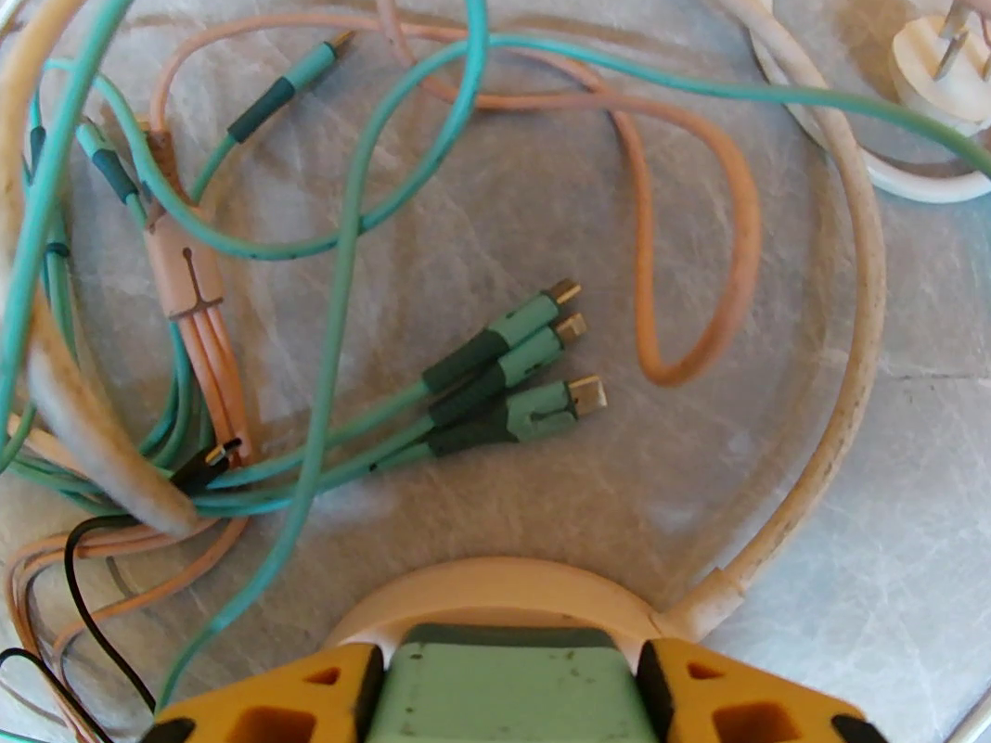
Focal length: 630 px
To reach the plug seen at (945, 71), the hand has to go right.
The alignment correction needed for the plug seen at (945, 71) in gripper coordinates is 0.11 meters to the right and 0.09 meters up.
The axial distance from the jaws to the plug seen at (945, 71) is 0.07 meters.
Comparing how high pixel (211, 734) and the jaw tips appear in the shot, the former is lower.
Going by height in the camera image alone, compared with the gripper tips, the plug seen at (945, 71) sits higher.
